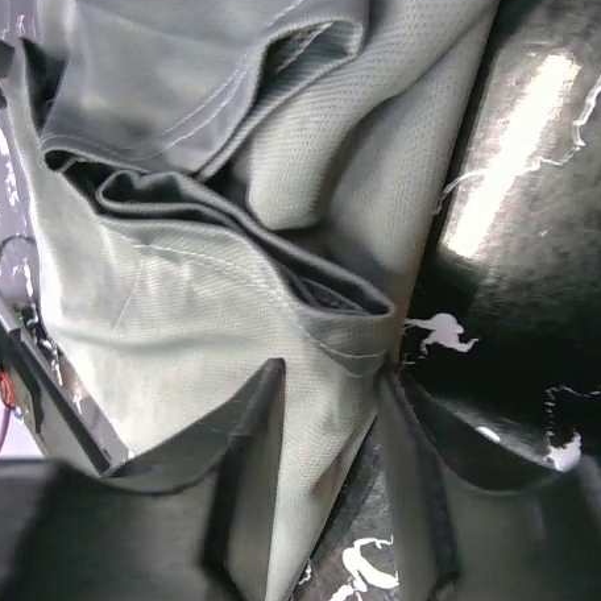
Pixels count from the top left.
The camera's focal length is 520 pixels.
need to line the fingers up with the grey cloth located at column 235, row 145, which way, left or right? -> left
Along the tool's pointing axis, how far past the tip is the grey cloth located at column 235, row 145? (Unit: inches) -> 1.8
